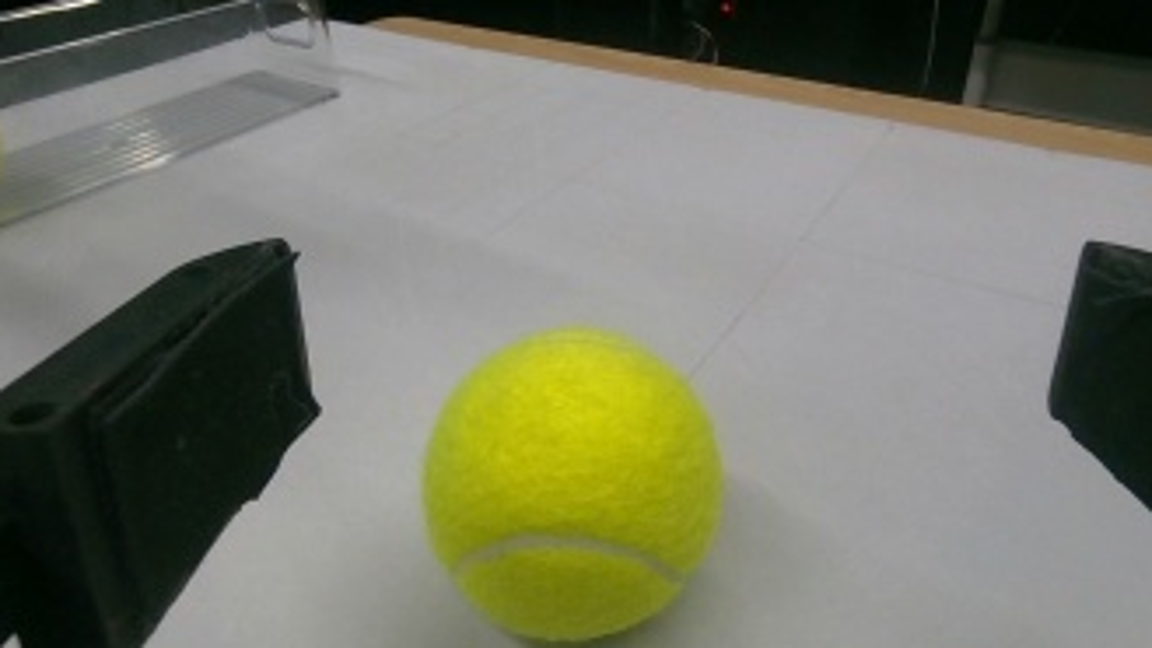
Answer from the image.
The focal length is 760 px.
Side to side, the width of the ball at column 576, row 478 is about 6.3 centimetres.
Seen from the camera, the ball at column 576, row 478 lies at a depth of 14.2 centimetres.
